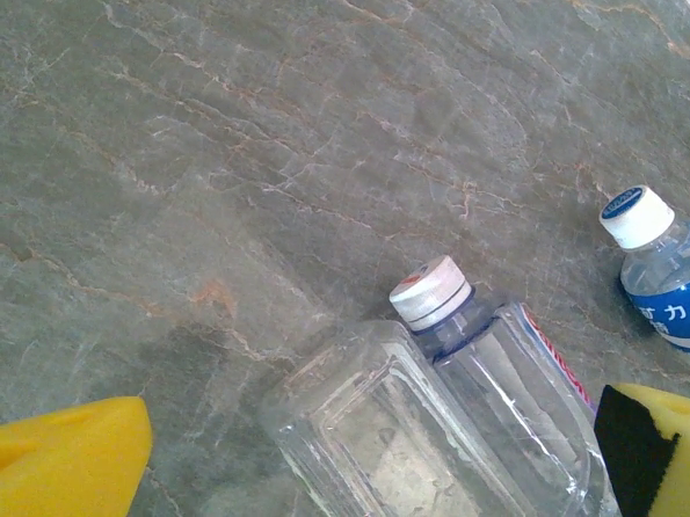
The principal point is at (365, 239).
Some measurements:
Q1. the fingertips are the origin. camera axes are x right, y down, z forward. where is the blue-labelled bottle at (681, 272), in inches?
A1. (6.3, -0.7, 5.3)

